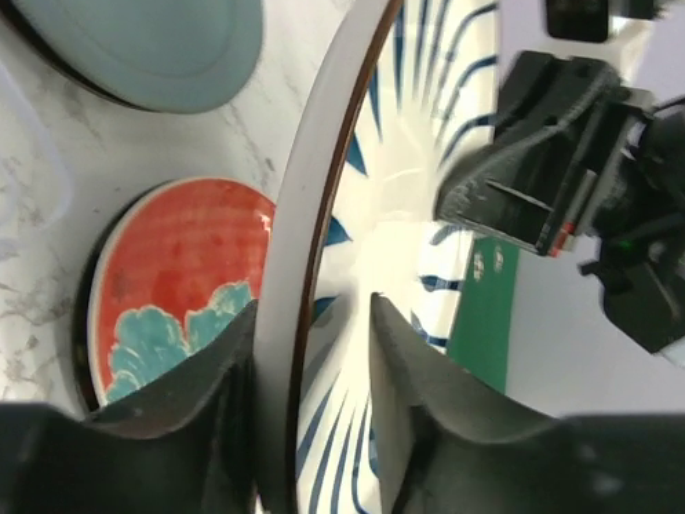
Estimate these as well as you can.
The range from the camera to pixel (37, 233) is 314 millimetres.
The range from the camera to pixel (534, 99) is 281 millimetres.
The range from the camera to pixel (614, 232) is 355 millimetres.
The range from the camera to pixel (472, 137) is 245 millimetres.
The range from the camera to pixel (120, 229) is 318 millimetres.
